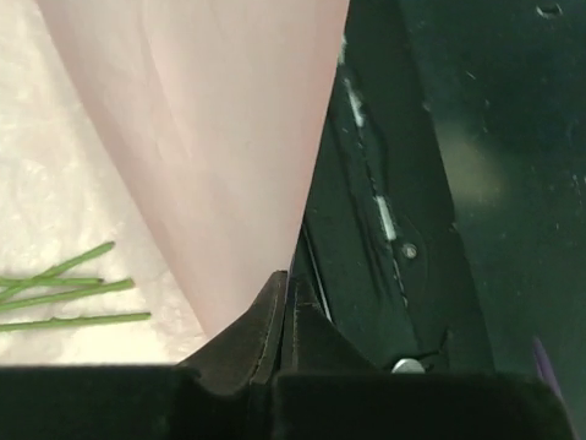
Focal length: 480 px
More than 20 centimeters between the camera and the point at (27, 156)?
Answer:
yes
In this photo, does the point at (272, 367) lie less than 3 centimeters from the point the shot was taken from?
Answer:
no
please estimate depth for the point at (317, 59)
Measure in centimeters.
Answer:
Around 37.3 centimeters.
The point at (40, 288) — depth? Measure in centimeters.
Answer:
Around 34.2 centimeters.
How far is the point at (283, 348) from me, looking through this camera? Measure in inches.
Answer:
It's roughly 3.5 inches from the lens.
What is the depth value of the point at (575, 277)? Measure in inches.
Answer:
16.1 inches, roughly.
